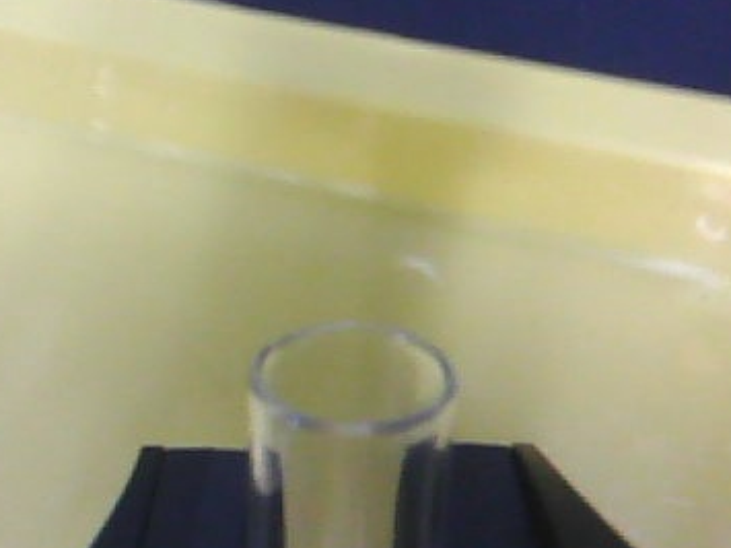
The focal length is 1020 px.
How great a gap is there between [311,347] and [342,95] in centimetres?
6.1

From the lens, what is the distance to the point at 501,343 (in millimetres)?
208

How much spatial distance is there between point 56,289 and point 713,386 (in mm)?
138

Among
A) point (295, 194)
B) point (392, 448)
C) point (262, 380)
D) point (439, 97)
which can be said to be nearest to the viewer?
point (392, 448)

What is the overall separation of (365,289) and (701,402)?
2.74 inches

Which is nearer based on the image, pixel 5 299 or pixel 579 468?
pixel 579 468

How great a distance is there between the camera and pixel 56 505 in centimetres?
21.3

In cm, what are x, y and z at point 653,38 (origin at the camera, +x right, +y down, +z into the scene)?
(6.1, -5.0, 21.8)

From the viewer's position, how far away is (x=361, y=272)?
0.215 metres

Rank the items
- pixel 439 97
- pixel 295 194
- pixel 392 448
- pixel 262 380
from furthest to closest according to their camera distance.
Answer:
pixel 295 194 → pixel 439 97 → pixel 262 380 → pixel 392 448

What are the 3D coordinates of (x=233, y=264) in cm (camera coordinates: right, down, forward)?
(-2.8, -0.2, 21.9)

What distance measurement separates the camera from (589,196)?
0.642 ft

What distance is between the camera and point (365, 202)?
0.705 feet

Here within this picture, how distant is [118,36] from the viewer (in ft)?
0.654

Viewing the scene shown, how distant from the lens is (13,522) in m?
0.213

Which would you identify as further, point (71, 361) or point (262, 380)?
point (71, 361)

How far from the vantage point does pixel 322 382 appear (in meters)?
0.131

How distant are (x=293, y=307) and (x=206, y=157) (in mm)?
39

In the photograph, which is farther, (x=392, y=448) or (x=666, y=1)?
(x=666, y=1)

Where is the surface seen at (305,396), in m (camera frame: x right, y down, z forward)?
(-0.008, 0.015, 0.128)

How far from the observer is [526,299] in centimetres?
20.8

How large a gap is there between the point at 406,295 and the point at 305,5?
7.1cm

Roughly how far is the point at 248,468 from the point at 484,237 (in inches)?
4.65
